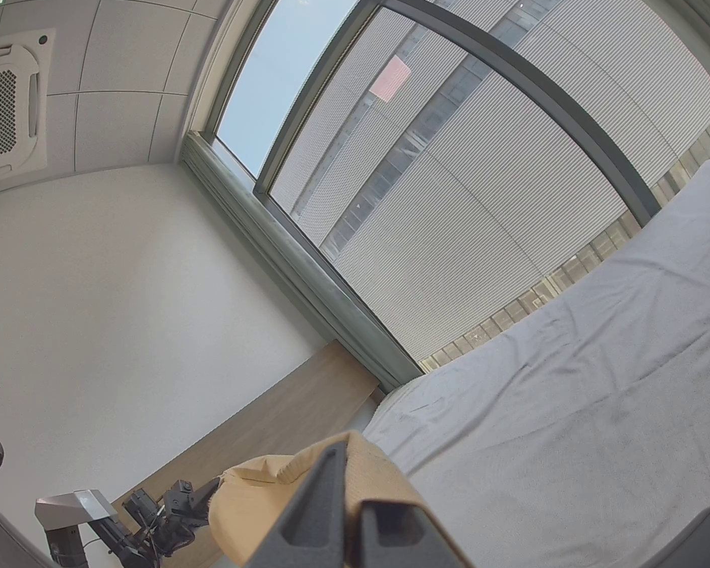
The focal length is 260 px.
**If I'm looking through this camera, how far away is the spot at (267,255)? Give it in m. Round it.**
1.7 m

**Tell me: the spot at (177,335) or the spot at (324,120), which is nearer the camera?**
the spot at (177,335)

**Can you tell if the spot at (421,81) is more than 0.5 m away from the camera?**
yes

**What's the spatial distance between the spot at (421,81) and the spot at (426,323)? Give it in m. Round it.**
1.2 m

**Does the spot at (426,323) appear deeper in the image than the spot at (574,184)?**
yes

**So how far away from us is the spot at (377,404) in this picture? Give it in m. Round it.**
1.5 m

